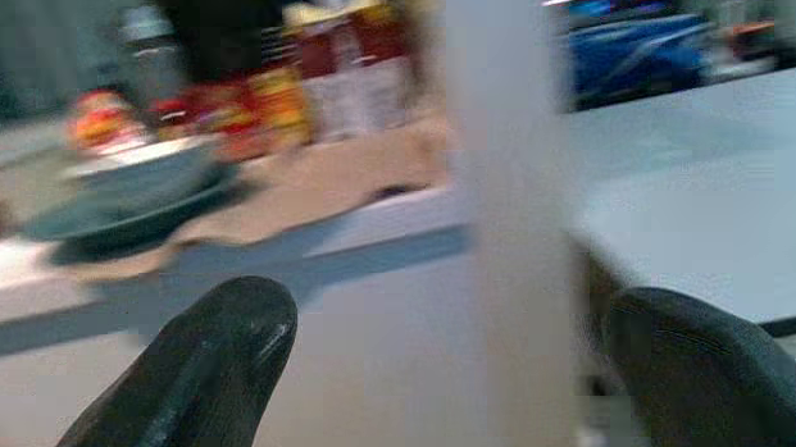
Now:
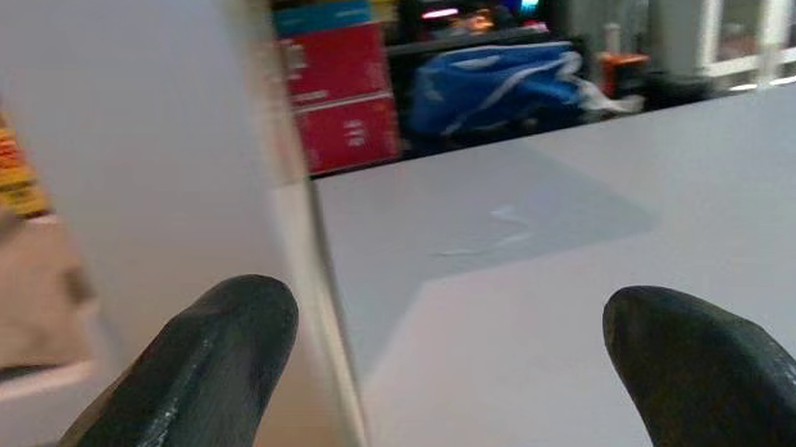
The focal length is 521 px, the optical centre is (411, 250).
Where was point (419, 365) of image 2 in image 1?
[616, 220]
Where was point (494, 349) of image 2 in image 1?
[668, 210]
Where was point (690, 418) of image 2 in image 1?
on the gripper
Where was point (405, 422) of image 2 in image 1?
[617, 242]
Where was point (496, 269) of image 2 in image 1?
[658, 173]
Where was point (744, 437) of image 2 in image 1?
on the gripper
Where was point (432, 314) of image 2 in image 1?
[616, 197]
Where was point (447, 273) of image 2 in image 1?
[620, 177]
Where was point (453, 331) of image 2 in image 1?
[635, 203]
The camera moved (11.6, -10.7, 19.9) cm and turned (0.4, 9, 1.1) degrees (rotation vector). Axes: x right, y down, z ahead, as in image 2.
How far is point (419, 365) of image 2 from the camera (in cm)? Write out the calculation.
In image 1: (616, 220)
Lens distortion: small
Without the rotation = (616, 220) rotated by (-0.4, -9, -1.1) degrees = (526, 222)
Disparity in y = 222 - 365 = -143 px
Pixels from centre = 222 - 250 = -28 px
Depth = (focal length × move down - pixels from centre × move ahead) / disparity = (521 × (-10.7) - (-28) × 19.9) / (-143) = (-5574.7 - (-557.2)) / (-143) = -5017.5 / (-143) = 35.1 cm
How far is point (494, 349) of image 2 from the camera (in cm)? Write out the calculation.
In image 1: (668, 210)
Lens distortion: small
Without the rotation = (668, 210) rotated by (-0.4, -9, -1.1) degrees = (572, 212)
Disparity in y = 212 - 349 = -137 px
Pixels from centre = 212 - 250 = -38 px
Depth = (focal length × move down - pixels from centre × move ahead) / disparity = (521 × (-10.7) - (-38) × 19.9) / (-137) = (-5574.7 - (-756.2)) / (-137) = -4818.5 / (-137) = 35.2 cm
